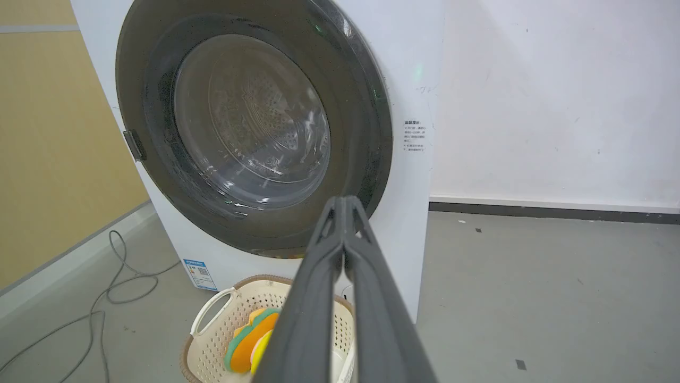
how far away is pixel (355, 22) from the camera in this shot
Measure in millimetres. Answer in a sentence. The distance between the lens and pixel (355, 22) is 334 mm.
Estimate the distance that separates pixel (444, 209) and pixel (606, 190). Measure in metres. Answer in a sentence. The segment joining pixel (444, 209) and pixel (606, 190) has a length of 0.520 m.
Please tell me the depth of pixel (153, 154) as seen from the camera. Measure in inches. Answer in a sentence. Relative to the camera, pixel (153, 154) sits at a depth of 19.4 in.
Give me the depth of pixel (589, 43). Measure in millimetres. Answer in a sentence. Along the camera's viewing axis, pixel (589, 43) is 656 mm out.
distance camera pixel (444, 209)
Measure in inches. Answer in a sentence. The distance from the camera to pixel (444, 209) is 39.2 in.
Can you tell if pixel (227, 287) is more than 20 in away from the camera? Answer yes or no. yes
